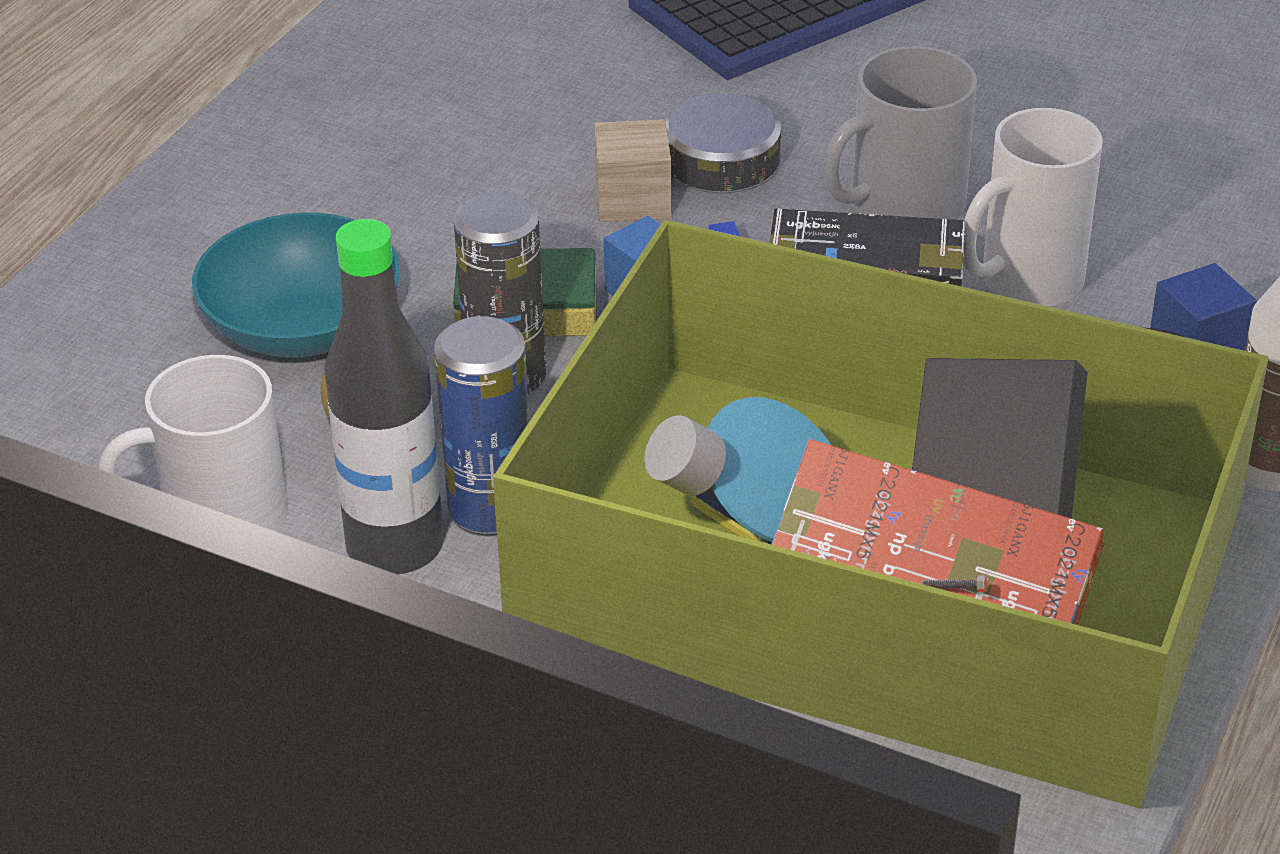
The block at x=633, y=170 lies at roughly 1.78 m from the camera.
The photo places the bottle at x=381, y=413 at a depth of 1.45 m.
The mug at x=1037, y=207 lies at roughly 1.67 m from the camera.
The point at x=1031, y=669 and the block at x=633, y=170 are 0.56 m apart.
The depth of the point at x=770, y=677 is 1.43 m.
